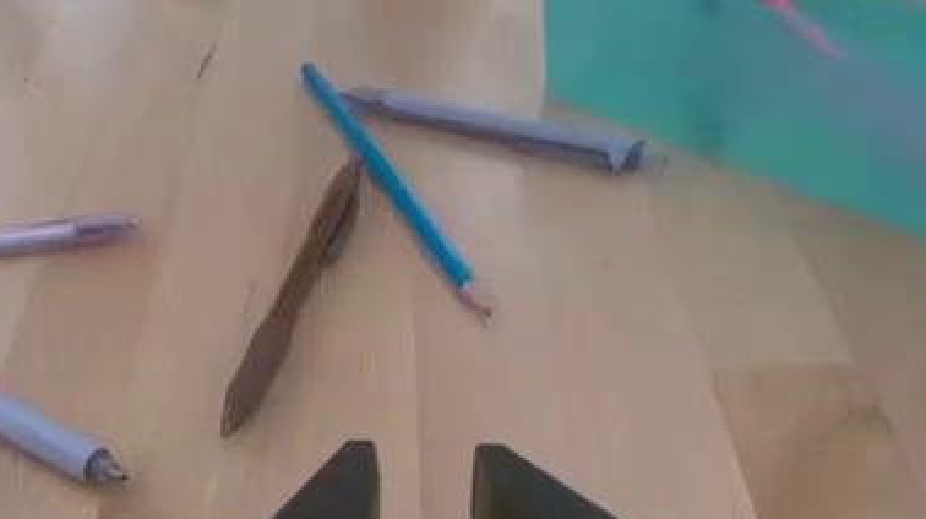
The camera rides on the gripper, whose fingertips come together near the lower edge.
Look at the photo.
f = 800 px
How far forward along the approach axis does the brown stick sit relative to the gripper's fingertips?
17 centimetres
Side offset from my fingertips to the brown stick?
left 3 centimetres
